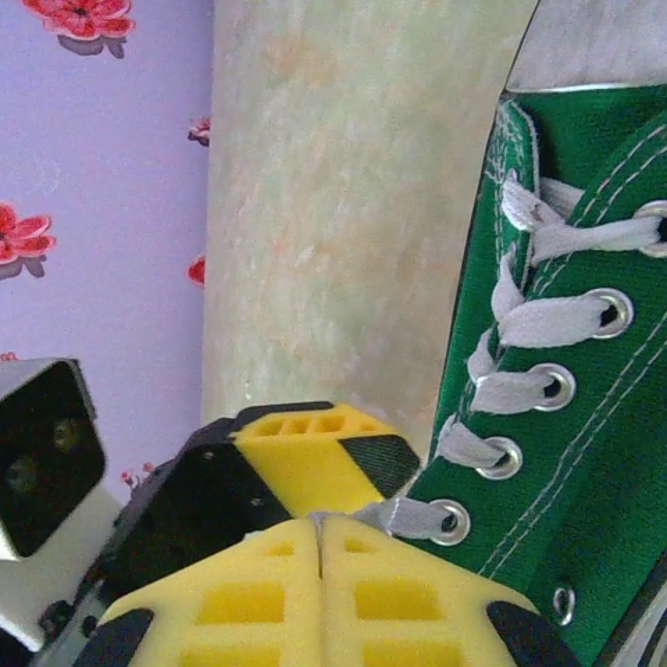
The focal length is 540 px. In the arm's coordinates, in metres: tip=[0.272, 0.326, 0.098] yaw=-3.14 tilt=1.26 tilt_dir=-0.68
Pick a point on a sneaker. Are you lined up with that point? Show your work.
Sneaker: at (585, 480)
Going straight down, the gripper lands at: (507, 528)
Gap right in the picture: about 0.011 m
Gap up in the picture: about 0.009 m
Picture right, in the arm's axes = (cos(yaw), sin(yaw)) = (cos(-3.14), sin(-3.14)) = (-1.000, -0.002)
Picture up, in the arm's axes = (-sin(yaw), cos(yaw)) = (0.002, -1.000)
Move = gap right * picture right + gap up * picture up = 0.011 * (-1.000, -0.002) + 0.009 * (0.002, -1.000) = (-0.011, -0.009) m
Target = tip + move = (0.272, 0.326) + (-0.011, -0.009) = (0.261, 0.317) m
Length of the move = sqrt((-0.011)^2 + (-0.009)^2) = 0.014 m
Lined up (within 0.02 m)? 0.014 < 0.02, so yes
